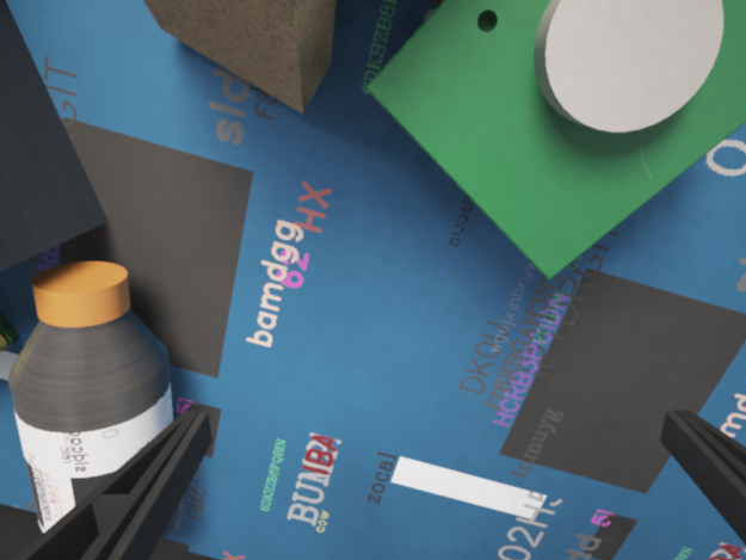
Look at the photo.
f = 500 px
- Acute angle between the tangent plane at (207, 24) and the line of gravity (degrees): 24 degrees
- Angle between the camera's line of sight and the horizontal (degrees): 68 degrees
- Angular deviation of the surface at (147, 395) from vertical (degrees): 18 degrees
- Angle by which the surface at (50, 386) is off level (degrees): 31 degrees
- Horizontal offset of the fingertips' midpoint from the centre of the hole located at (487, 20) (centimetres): 8cm
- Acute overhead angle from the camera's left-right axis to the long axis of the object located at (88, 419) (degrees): 84 degrees
